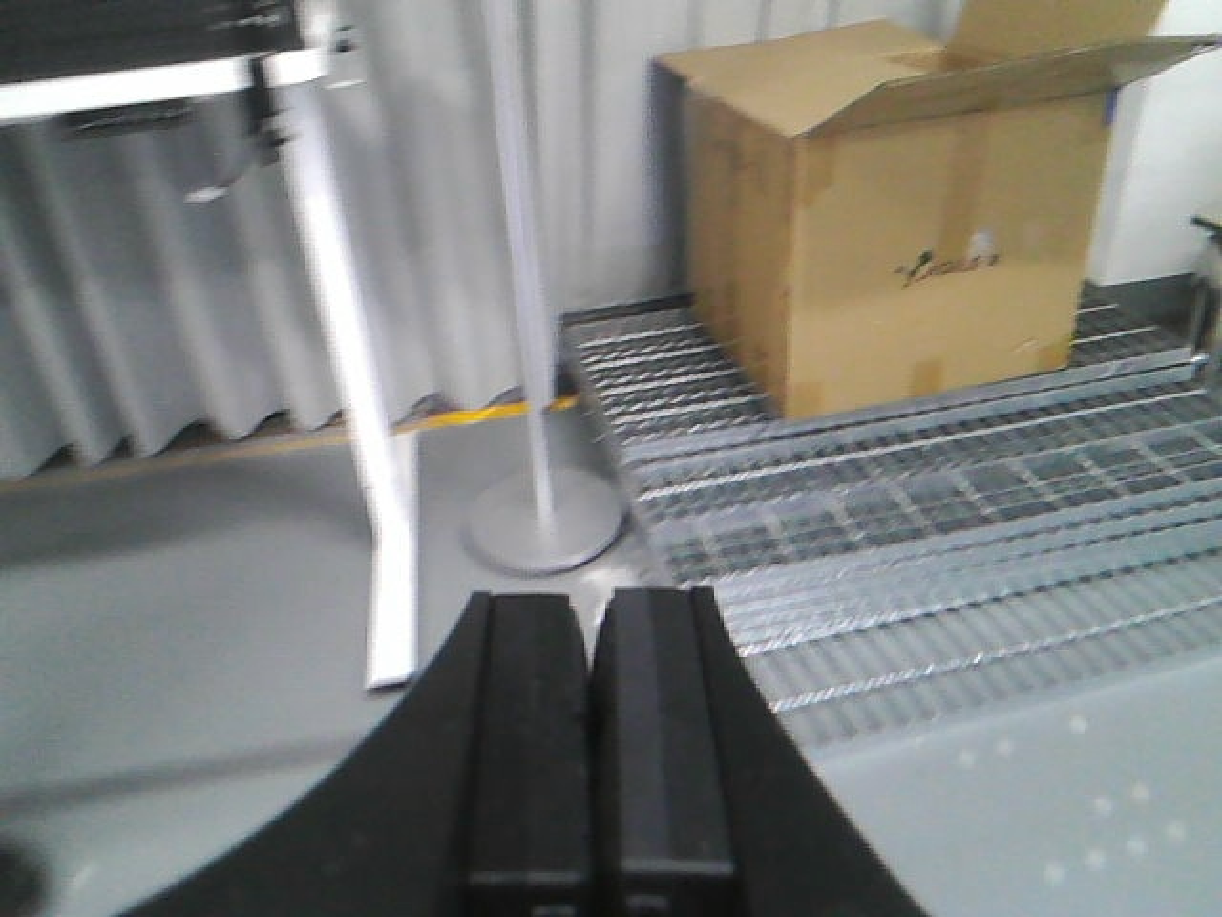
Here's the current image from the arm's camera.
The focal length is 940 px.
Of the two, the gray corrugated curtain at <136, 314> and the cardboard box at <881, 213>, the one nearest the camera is the cardboard box.
